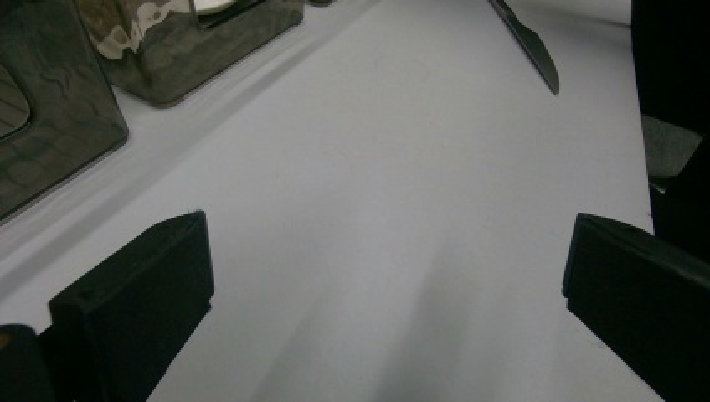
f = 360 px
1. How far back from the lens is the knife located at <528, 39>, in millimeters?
316 mm
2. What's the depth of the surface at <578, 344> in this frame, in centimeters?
14.5 cm
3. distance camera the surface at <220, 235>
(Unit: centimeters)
15.7 cm
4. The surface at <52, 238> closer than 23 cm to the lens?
yes
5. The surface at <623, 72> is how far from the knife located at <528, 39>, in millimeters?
82 mm
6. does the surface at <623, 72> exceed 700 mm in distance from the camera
no
